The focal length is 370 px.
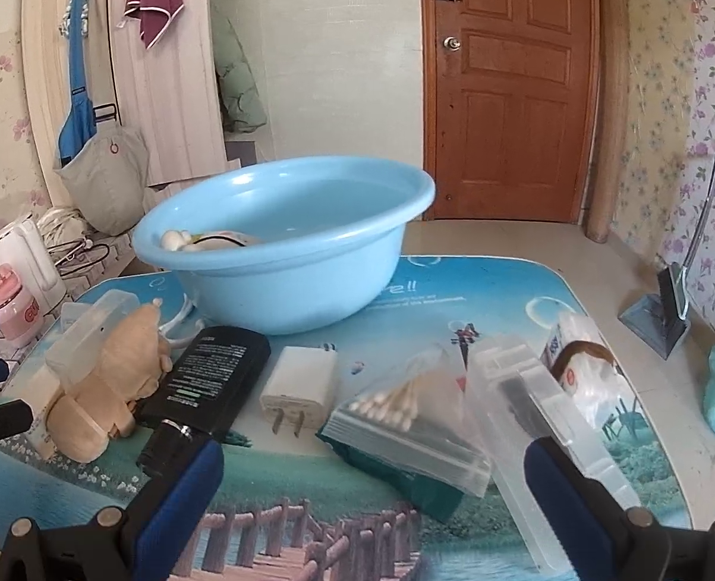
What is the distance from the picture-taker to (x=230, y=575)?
12.4 centimetres

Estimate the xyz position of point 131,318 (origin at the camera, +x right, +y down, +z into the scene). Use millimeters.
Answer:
(-148, 14, 205)

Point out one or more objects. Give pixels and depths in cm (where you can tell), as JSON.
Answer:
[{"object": "white charger", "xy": [302, 383], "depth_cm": 19.8}, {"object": "light blue basin", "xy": [284, 241]}, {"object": "picture-printed table", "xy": [379, 556], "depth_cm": 13.3}, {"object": "black tube", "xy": [213, 383], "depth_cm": 20.5}, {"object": "white snack packet", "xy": [581, 360], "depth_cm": 15.6}, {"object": "tan plush toy", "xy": [106, 371], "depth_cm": 18.7}]

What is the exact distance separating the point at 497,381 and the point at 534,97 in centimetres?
174.2

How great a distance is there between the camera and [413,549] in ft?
0.441

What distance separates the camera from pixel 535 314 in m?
0.280

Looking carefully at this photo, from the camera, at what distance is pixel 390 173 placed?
1.127 ft

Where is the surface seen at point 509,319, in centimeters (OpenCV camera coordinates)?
(12.2, 2.2, 27.6)

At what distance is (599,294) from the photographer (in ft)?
3.964

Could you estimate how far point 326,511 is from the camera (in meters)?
0.155

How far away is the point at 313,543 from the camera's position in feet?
0.460

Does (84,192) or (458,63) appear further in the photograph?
(458,63)

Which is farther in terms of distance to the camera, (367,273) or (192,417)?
(367,273)

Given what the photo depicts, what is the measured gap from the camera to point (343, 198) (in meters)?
0.379

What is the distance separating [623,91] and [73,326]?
6.500ft

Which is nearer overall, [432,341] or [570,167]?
[432,341]

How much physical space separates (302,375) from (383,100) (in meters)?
1.543

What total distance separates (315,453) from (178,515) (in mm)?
127
